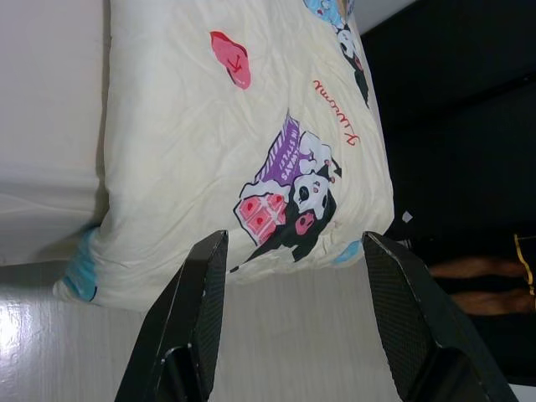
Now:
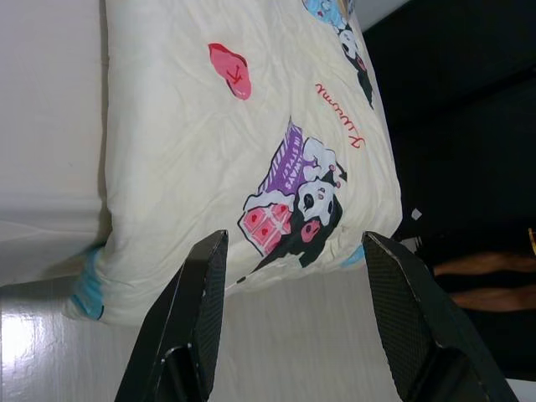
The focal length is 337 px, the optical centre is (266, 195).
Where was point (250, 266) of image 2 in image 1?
[244, 255]
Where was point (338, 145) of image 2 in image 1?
[334, 141]
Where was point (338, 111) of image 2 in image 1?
[335, 108]
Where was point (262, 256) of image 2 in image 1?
[256, 246]
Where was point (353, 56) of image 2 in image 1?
[351, 55]
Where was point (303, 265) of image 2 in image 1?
[296, 259]
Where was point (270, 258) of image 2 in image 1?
[264, 248]
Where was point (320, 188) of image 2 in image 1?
[315, 182]
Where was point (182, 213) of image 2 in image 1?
[179, 195]
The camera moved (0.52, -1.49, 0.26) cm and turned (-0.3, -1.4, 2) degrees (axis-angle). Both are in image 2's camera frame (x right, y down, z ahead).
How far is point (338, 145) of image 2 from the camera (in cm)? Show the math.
Same point in image 1: (334, 141)
Lens distortion: small
With the camera's turn undone = (334, 141) rotated by (0.3, 1.4, -2) degrees = (341, 136)
Shift in y = 136 - 145 = -9 px, too small to triangulate
Estimated depth ~ 54.8 cm
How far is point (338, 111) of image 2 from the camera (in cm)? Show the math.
Same point in image 1: (335, 108)
Lens distortion: small
With the camera's turn undone = (335, 108) rotated by (0.3, 1.4, -2) degrees = (341, 103)
Shift in y = 103 - 111 = -8 px, too small to triangulate
Estimated depth ~ 59.7 cm
